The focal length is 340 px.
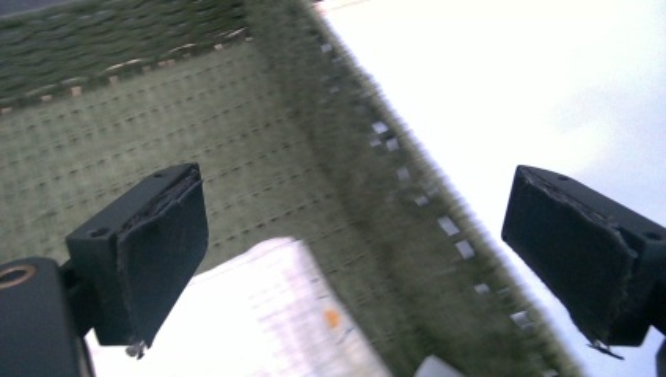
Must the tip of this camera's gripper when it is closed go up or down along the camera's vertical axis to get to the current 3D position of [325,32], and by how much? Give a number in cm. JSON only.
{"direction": "up", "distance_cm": 7.8}

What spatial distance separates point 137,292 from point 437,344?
167mm

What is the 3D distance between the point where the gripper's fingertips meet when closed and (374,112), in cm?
5.3

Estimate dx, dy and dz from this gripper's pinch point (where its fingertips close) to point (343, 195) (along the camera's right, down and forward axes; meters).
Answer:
(-0.003, 0.003, 0.126)

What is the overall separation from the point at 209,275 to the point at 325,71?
5.33 inches

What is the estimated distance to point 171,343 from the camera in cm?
18.4

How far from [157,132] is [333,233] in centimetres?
16.0

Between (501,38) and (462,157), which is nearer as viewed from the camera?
(462,157)

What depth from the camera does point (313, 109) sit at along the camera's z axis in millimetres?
226

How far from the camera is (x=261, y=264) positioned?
0.661 feet

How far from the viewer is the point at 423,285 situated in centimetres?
17.4

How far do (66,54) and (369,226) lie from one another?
0.876 ft

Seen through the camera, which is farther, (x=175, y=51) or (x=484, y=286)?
(x=175, y=51)

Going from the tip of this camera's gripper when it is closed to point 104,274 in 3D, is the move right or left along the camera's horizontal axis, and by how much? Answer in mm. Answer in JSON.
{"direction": "left", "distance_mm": 52}

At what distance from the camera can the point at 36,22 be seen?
0.775ft

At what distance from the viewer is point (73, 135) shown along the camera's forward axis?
26.2 cm

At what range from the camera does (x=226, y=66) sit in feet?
0.980

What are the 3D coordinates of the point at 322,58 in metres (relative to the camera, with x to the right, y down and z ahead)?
(-0.005, -0.068, 0.179)

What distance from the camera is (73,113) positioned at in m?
0.271

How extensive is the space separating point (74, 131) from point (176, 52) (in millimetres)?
105

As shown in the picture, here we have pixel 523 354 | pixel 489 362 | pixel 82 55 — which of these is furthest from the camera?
pixel 82 55

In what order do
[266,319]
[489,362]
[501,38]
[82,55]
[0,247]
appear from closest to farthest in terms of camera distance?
[489,362]
[266,319]
[0,247]
[82,55]
[501,38]

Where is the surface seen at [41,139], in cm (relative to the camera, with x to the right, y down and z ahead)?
(-22.4, -3.8, 26.0)

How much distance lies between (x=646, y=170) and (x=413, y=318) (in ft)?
0.762

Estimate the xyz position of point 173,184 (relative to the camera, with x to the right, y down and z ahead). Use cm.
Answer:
(-4.0, -0.1, 8.4)

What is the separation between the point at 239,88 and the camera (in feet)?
0.945
